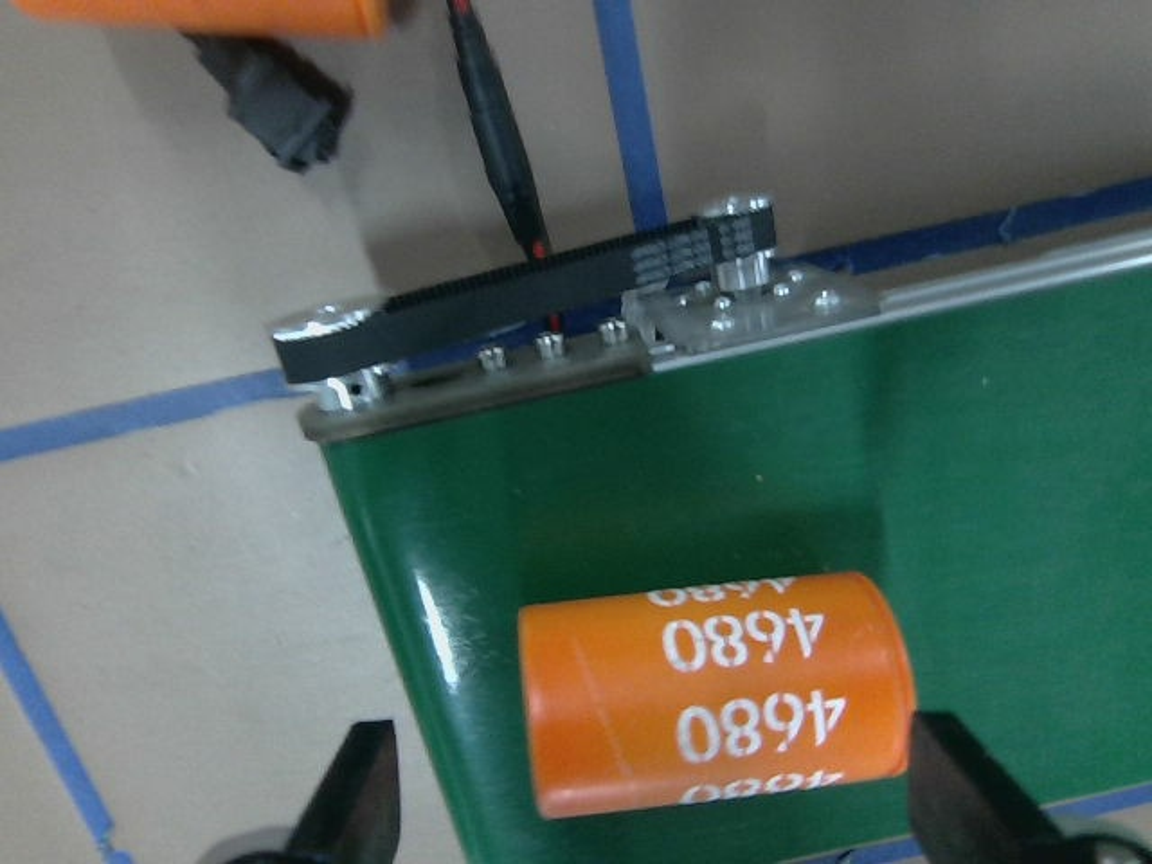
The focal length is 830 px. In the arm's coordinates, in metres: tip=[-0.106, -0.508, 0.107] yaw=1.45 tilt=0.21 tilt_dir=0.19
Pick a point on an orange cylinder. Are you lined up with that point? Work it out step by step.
Orange cylinder: pixel (697, 693)
Going straight down, the gripper lands at: (633, 675)
Offset right in the image ≈ 0.014 m
Offset up in the image ≈ -0.004 m
Image right, in the arm's axes = (cos(yaw), sin(yaw)) = (cos(1.45), sin(1.45)) = (0.121, 0.993)
Image up, in the arm's axes = (-sin(yaw), cos(yaw)) = (-0.993, 0.121)
Move = offset right × image right + offset up × image up = 0.014 × (0.121, 0.993) + (-0.004) × (-0.993, 0.121) = (0.006, 0.013) m
New position = tip + move = (-0.106, -0.508) + (0.006, 0.013) = (-0.100, -0.495) m
Distance to move = √(0.006² + 0.013²) = 0.014 m
Lined up (within 0.02 m)? 0.014 < 0.02, so yes
